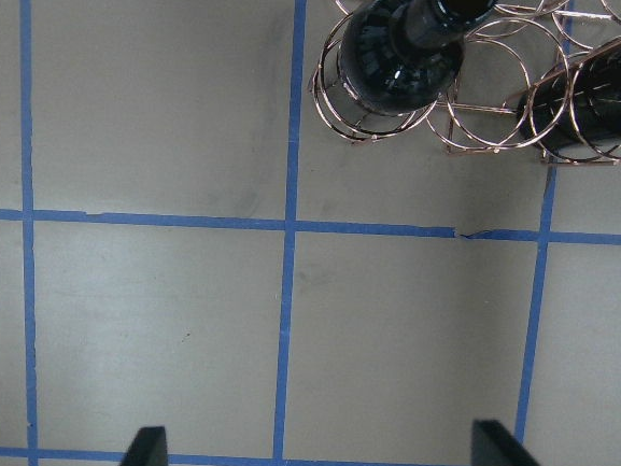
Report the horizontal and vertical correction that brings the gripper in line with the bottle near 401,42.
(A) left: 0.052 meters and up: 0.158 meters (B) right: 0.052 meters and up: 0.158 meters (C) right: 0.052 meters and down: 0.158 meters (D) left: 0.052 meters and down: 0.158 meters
(B) right: 0.052 meters and up: 0.158 meters
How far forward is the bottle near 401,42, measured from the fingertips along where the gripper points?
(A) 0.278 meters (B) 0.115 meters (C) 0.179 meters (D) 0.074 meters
(B) 0.115 meters
